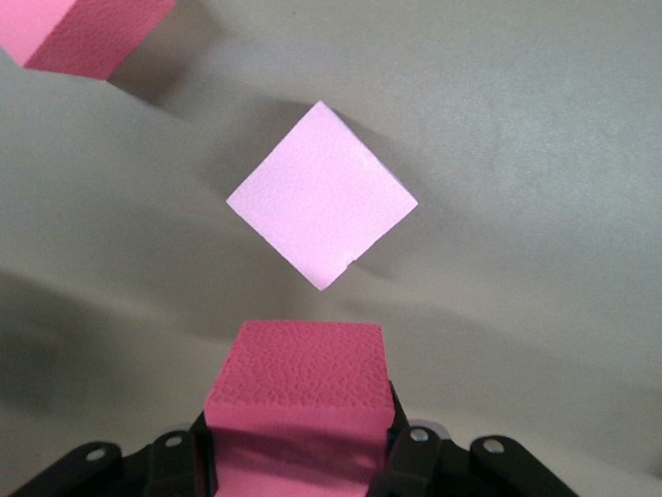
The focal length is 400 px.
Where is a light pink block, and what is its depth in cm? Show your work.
Position in the image: (321, 199)
Endpoints: (273, 150), (370, 247)
Size in pixels = sqrt((370 - 273)^2 + (247 - 150)^2) = 137 px
True size ≈ 5.8 cm
Distance = focal length * true size / size in pixels = 400 * 5.8 / 137 = 16.9 cm
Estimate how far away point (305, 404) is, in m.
0.121
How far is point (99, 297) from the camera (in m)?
0.263
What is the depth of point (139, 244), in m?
0.250
